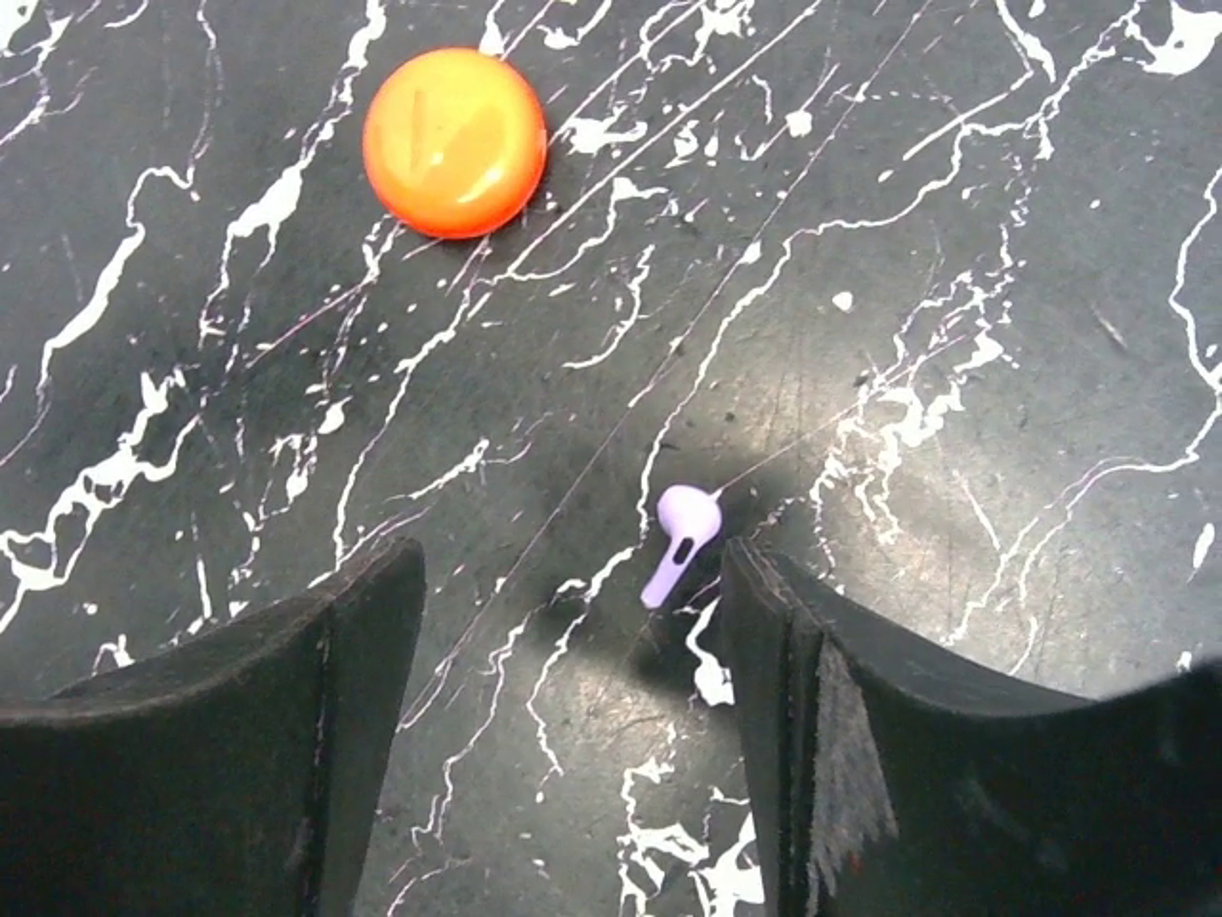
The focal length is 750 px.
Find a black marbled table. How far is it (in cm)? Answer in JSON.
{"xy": [993, 230], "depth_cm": 18.6}
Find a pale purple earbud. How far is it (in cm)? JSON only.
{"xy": [678, 537], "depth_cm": 19.7}
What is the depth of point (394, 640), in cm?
12.8
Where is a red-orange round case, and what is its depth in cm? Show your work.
Location: (455, 142)
Edges: (455, 46), (455, 239)
Span in the image = 239 − 46 = 193 px
Actual span ≈ 4.9 cm
Depth = focal length × actual span ÷ span in the image = 750 × 4.9 ÷ 193 = 19.0 cm
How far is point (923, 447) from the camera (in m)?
0.188
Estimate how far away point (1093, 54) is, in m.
0.183
